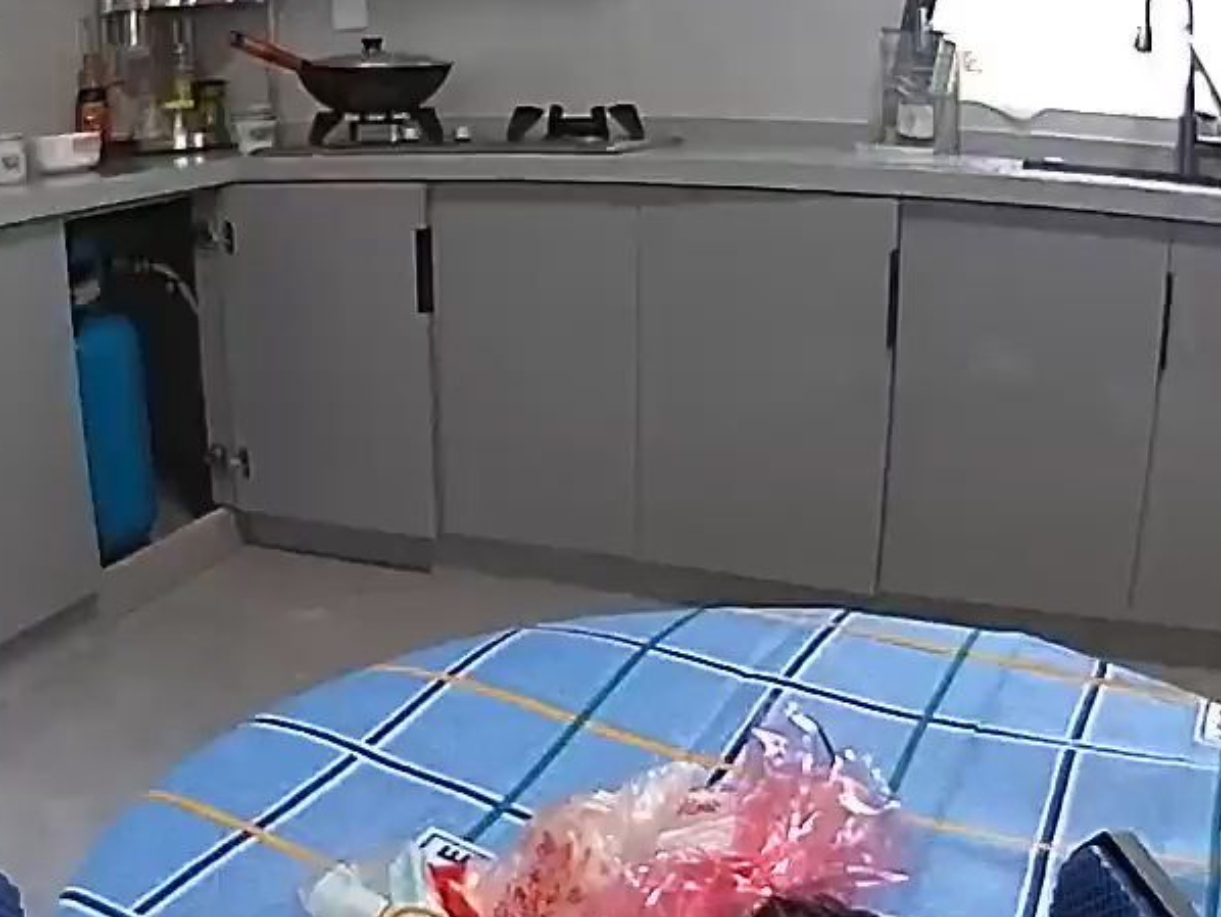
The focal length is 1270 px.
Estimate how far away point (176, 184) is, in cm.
219.8
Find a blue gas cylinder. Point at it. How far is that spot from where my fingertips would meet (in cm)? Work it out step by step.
Where the fingertips would meet: pixel (537, 848), depth ≈ 12.9 cm
Blue gas cylinder: pixel (105, 346), depth ≈ 222.5 cm
Ahead = object depth - fingertip depth = 222.5 - 12.9 = 209.6 cm
Right of the fingertips ≈ -77.7 cm
Down from the fingertips ≈ -32.1 cm
Distance = √(ahead² + right² + down²) = √(209.6² + (-77.7)² + (-32.1)²) = 225.8 cm
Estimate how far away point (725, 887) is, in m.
0.330
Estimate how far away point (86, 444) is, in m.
2.186
